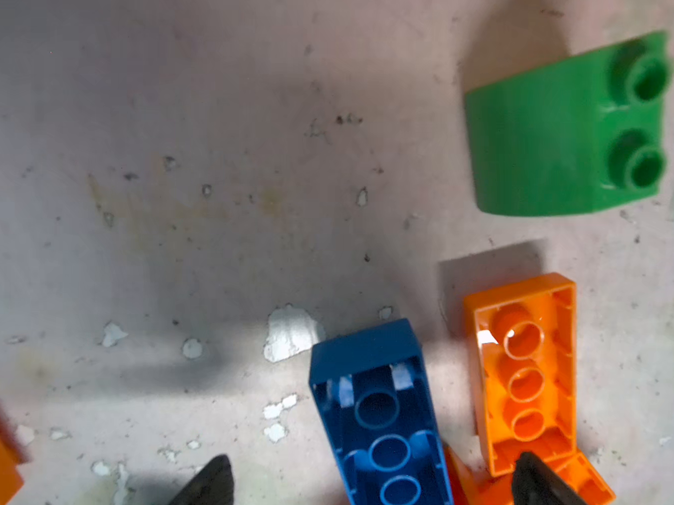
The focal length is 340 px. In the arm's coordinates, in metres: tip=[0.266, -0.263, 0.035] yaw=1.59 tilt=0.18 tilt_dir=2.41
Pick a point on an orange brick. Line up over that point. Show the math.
Orange brick: pixel (522, 369)
Where the gripper would land: (368, 455)
Offset right in the picture ≈ 0.050 m
Offset up in the picture ≈ 0.015 m
Picture right, in the arm's axes = (cos(yaw), sin(yaw)) = (cos(1.59), sin(1.59)) = (-0.019, 1.000)
Picture up, in the arm's axes = (-sin(yaw), cos(yaw)) = (-1.000, -0.019)
Move = offset right · picture right + offset up · picture up = 0.050 · (-0.019, 1.000) + 0.015 · (-1.000, -0.019) = (-0.016, 0.050) m
Target = tip + move = (0.266, -0.263) + (-0.016, 0.050) = (0.250, -0.213) m
Length of the move = √((-0.016)² + 0.050²) = 0.052 m
Lined up to begin with (within 0.02 m)? 0.052 ≥ 0.02, so no
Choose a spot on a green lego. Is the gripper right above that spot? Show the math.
Green lego: pixel (565, 123)
Where the gripper would land: (368, 455)
Offset right in the picture ≈ 0.042 m
Offset up in the picture ≈ 0.082 m
Picture right, in the arm's axes = (cos(yaw), sin(yaw)) = (cos(1.59), sin(1.59)) = (-0.019, 1.000)
Picture up, in the arm's axes = (-sin(yaw), cos(yaw)) = (-1.000, -0.019)
Move = offset right · picture right + offset up · picture up = 0.042 · (-0.019, 1.000) + 0.082 · (-1.000, -0.019) = (-0.083, 0.040) m
Target = tip + move = (0.266, -0.263) + (-0.083, 0.040) = (0.183, -0.223) m
Length of the move = √((-0.083)² + 0.040²) = 0.092 m
Lined up (within 0.02 m)? 0.092 ≥ 0.02, so no
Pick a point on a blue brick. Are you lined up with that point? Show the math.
Blue brick: pixel (368, 376)
Where the gripper would land: (368, 455)
Offset right in the picture ≈ 0.000 m
Offset up in the picture ≈ 0.021 m
Picture right, in the arm's axes = (cos(yaw), sin(yaw)) = (cos(1.59), sin(1.59)) = (-0.019, 1.000)
Picture up, in the arm's axes = (-sin(yaw), cos(yaw)) = (-1.000, -0.019)
Move = offset right · picture right + offset up · picture up = 0.000 · (-0.019, 1.000) + 0.021 · (-1.000, -0.019) = (-0.021, 0.000) m
Target = tip + move = (0.266, -0.263) + (-0.021, 0.000) = (0.245, -0.263) m
Length of the move = √((-0.021)² + 0.000²) = 0.021 m
Lined up (within 0.02 m)? 0.021 ≥ 0.02, so no
